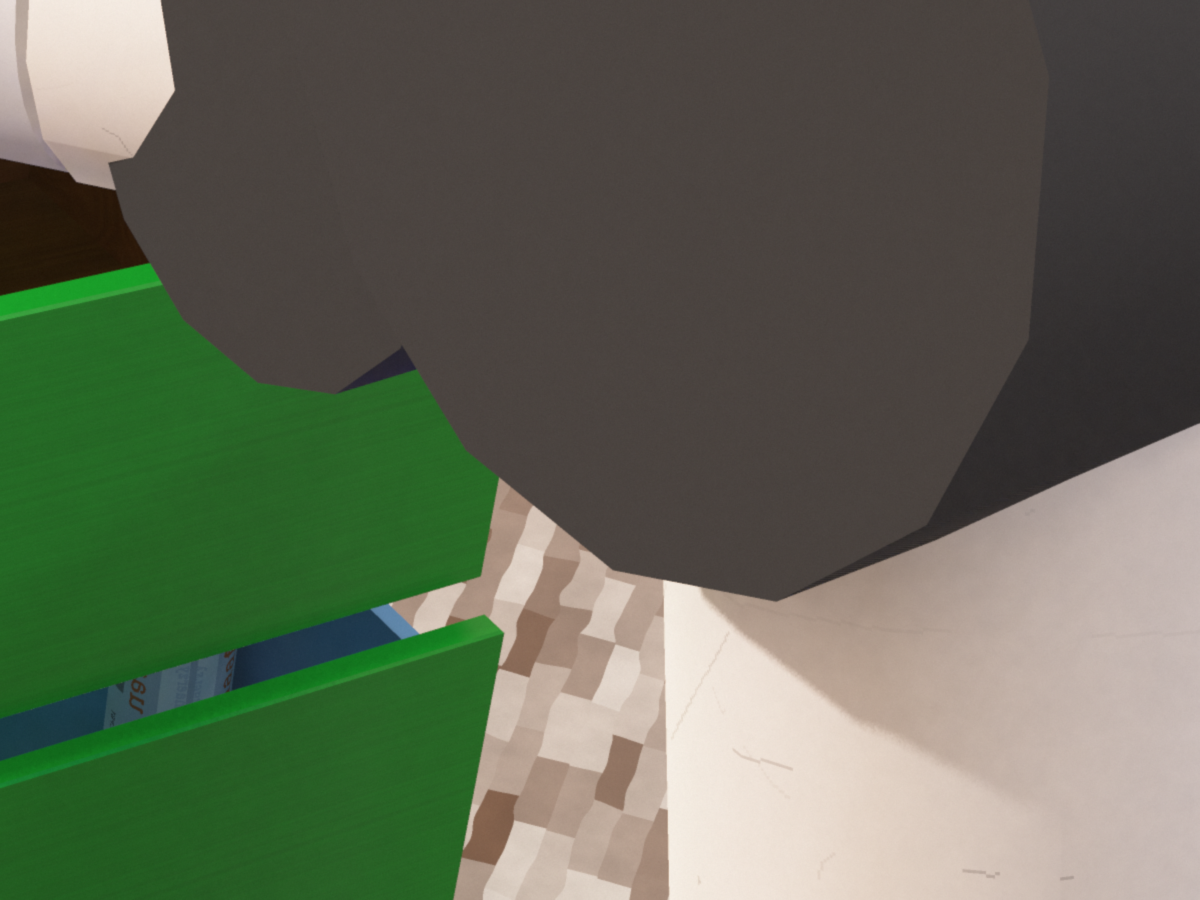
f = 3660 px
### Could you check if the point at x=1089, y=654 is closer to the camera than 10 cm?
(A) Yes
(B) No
B

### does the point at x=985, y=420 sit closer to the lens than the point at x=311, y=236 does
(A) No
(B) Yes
B

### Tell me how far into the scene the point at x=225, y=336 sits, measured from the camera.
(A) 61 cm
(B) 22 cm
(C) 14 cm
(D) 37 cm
A

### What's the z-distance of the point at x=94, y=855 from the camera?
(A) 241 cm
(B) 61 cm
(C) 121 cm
C

